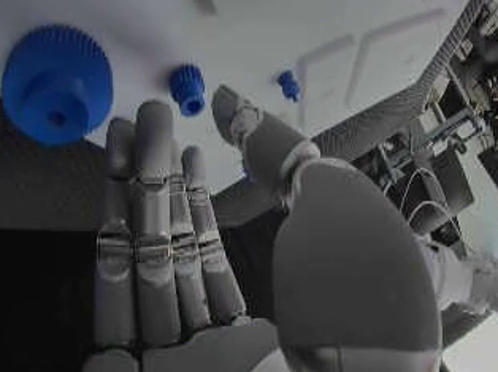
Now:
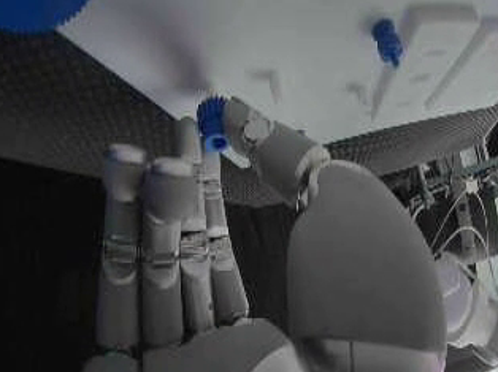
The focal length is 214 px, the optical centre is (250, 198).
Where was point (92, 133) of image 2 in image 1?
[95, 195]
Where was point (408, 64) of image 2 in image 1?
[313, 89]
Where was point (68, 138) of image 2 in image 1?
[76, 203]
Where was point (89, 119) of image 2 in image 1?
[93, 185]
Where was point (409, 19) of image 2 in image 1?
[301, 65]
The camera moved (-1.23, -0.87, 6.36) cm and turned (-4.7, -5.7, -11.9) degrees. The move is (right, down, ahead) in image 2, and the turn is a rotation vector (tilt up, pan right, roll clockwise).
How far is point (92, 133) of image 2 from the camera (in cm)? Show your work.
Same point in image 1: (95, 195)
Lens distortion: too large to triangulate
Estimated depth ≈ 14.2 cm
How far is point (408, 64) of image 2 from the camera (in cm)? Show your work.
Same point in image 1: (313, 89)
Lens distortion: too large to triangulate
Estimated depth ≈ 11.2 cm
